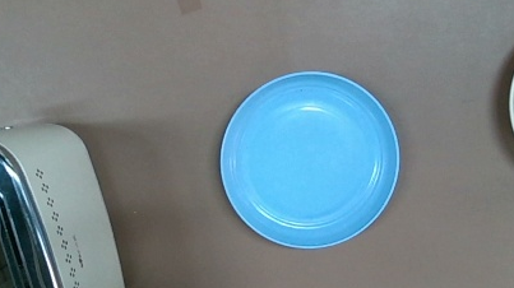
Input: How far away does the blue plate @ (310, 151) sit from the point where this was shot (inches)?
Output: 22.2 in
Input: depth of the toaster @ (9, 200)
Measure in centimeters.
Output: 39.7 cm
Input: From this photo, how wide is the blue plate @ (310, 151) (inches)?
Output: 7.8 in
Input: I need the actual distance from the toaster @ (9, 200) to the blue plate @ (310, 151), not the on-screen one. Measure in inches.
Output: 12.4 in
